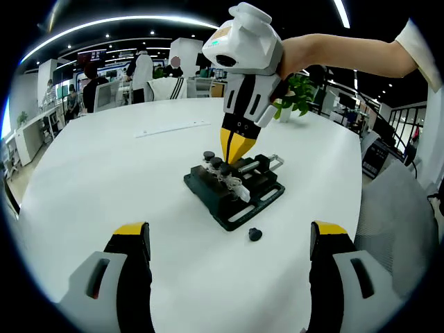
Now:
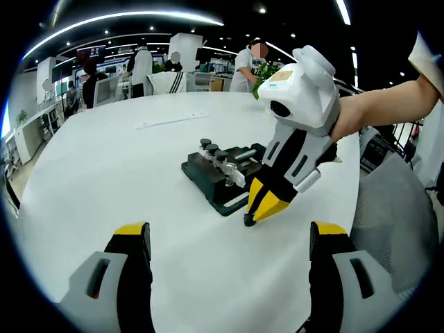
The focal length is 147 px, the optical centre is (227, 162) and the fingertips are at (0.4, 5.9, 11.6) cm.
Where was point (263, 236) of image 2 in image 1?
[266, 247]
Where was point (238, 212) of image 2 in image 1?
[243, 227]
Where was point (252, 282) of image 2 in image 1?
[253, 287]
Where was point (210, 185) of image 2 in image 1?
[214, 200]
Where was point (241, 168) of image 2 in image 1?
[245, 183]
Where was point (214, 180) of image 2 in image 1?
[218, 195]
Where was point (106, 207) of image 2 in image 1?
[107, 218]
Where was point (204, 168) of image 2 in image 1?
[207, 182]
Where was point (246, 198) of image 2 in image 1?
[251, 212]
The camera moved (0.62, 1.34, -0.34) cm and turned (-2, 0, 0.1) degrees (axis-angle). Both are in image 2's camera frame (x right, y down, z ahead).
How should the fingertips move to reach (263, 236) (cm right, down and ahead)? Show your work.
Match in image 1: (266, 247)
Lens distortion: too large to triangulate
Depth ≈ 17.9 cm
Right of the camera ≈ 5.1 cm
Down from the camera ≈ 10.2 cm
From the fingertips = (right, down, depth) - fingertips = (5.1, 10.2, 17.9) - (0.4, 5.9, 11.6) = (4.7, 4.3, 6.3) cm
Between the fingers? no
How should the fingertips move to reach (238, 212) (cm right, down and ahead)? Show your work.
Match in image 1: (243, 227)
Lens distortion: small
With the camera's turn undone = (243, 227) rotated by (2, 0, -0.1) degrees = (243, 221)
Parallax in y = 221 - 212 = 9 px, too small to triangulate
Depth ≈ 21.0 cm
Right of the camera ≈ 1.7 cm
Down from the camera ≈ 7.5 cm
From the fingertips = (right, down, depth) - fingertips = (1.7, 7.5, 21.0) - (0.4, 5.9, 11.6) = (1.3, 1.6, 9.4) cm
Between the fingers? no
